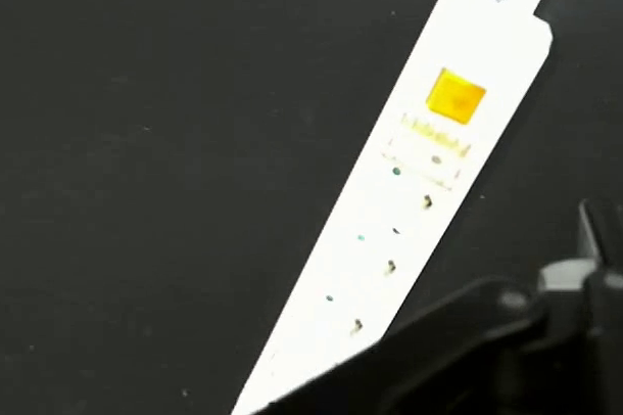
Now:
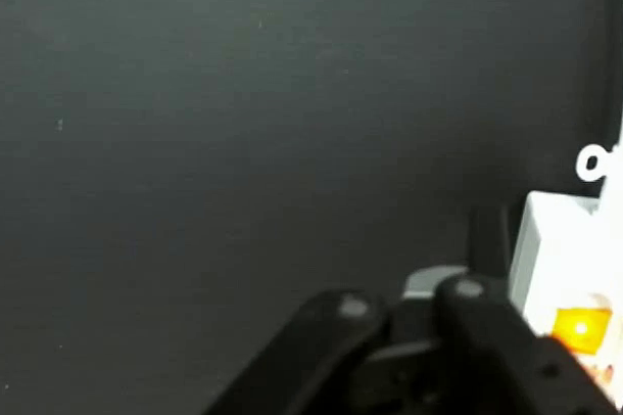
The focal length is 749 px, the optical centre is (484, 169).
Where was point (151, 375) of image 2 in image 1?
[67, 47]
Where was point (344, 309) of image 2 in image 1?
on the gripper
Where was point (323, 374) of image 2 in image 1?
on the gripper
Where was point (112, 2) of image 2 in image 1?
out of view
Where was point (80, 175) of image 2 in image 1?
out of view
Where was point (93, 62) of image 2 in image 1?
out of view
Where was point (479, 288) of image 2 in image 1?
on the gripper
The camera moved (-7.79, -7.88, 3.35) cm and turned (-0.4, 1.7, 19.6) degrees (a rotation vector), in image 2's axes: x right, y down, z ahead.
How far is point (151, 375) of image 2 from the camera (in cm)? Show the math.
Match in image 1: (67, 47)
Lens distortion: small
Without the rotation = (67, 47) rotated by (0.4, -1.7, -19.6) degrees = (19, 193)
Shift in y = 193 - 375 = -182 px
Pixels from centre = 193 - 169 = 24 px
Depth = (focal length × move down - pixels from centre × move ahead) / shift = (749 × (-7.88) - 24 × 3.35) / (-182) = (-5902.12 - 80.4) / (-182) = -5982.52 / (-182) = 32.9 cm
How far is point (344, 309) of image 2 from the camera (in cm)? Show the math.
Match in image 1: it moves with the camera, so can't triangulate
Depth by eye ≈ 11.6 cm
